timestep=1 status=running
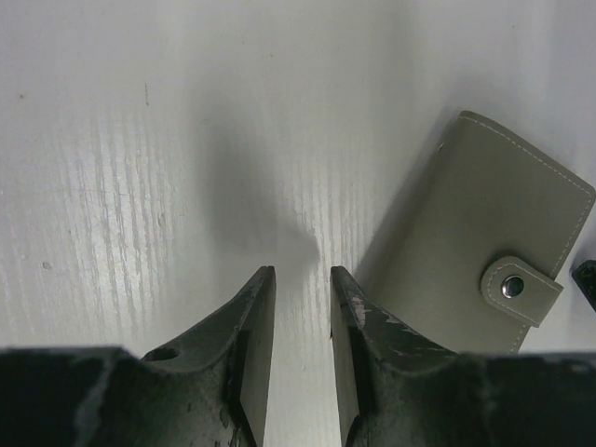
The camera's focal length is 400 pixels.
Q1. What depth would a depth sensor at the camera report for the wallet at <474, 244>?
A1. ~15.7 centimetres

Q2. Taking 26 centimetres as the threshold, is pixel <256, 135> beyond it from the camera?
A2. nope

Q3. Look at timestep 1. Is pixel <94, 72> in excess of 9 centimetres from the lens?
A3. yep

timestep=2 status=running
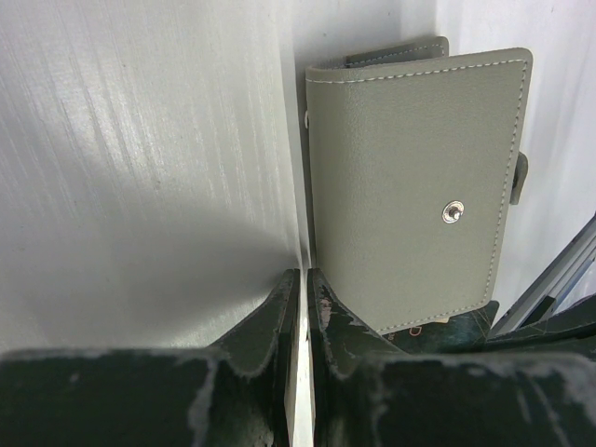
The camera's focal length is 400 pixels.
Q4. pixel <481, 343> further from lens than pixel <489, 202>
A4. yep

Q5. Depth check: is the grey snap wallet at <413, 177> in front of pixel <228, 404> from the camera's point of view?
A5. nope

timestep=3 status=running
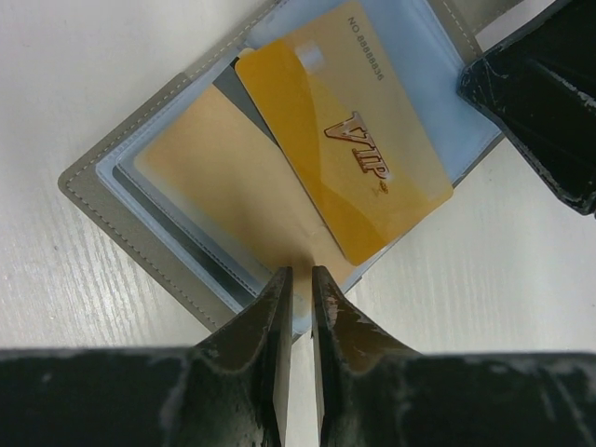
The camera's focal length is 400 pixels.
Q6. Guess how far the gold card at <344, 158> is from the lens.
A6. ~15.0 centimetres

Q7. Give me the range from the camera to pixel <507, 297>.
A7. ~18.4 centimetres

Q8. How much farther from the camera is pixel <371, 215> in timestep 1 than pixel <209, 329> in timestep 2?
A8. 3.4 centimetres

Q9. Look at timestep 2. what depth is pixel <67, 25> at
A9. ~8.1 centimetres

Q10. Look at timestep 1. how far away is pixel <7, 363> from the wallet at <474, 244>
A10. ~15.5 centimetres

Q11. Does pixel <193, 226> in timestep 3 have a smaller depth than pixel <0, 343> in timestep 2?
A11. nope

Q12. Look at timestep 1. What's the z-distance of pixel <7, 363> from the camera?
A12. ~3.3 centimetres

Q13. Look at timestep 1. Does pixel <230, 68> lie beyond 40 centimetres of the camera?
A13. nope

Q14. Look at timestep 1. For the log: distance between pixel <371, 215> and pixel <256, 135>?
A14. ~5.6 centimetres

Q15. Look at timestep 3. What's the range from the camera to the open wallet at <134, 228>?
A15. ~14.3 centimetres

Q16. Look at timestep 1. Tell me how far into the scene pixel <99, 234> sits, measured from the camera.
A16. ~14.6 centimetres

